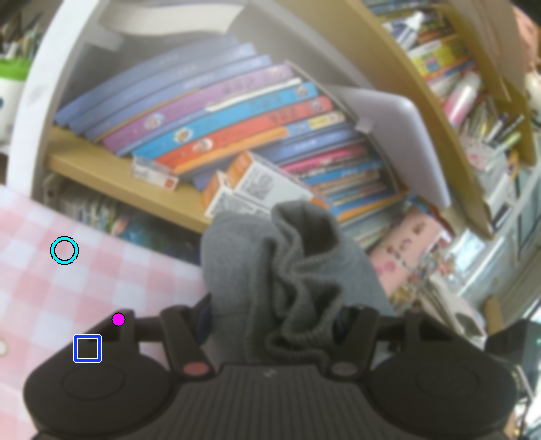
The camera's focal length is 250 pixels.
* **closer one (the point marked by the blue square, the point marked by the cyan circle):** the point marked by the blue square
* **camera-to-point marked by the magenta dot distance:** 7.9 centimeters
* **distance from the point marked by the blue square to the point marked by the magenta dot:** 2.4 centimeters
